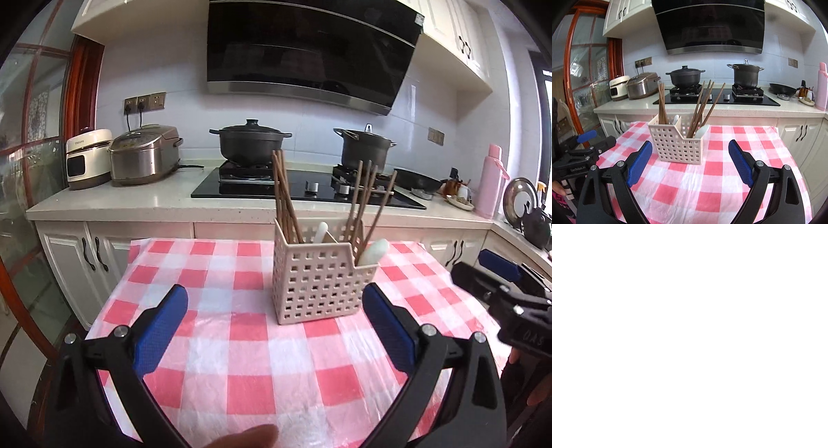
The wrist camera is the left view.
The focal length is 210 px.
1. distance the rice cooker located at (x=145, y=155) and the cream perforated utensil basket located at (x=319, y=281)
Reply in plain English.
The rice cooker located at (x=145, y=155) and the cream perforated utensil basket located at (x=319, y=281) are 689 mm apart.
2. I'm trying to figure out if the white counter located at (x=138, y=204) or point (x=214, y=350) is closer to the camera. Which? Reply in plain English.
For the white counter located at (x=138, y=204) versus point (x=214, y=350), closer to the camera is point (x=214, y=350).
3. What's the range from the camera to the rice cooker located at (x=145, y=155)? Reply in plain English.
From the lens, the rice cooker located at (x=145, y=155) is about 609 mm away.
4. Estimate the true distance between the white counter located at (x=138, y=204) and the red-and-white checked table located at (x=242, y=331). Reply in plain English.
A straight line from the white counter located at (x=138, y=204) to the red-and-white checked table located at (x=242, y=331) would be 432 mm long.
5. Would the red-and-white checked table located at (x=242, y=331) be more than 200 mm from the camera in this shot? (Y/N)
Y
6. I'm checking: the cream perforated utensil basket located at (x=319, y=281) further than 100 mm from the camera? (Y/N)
Y
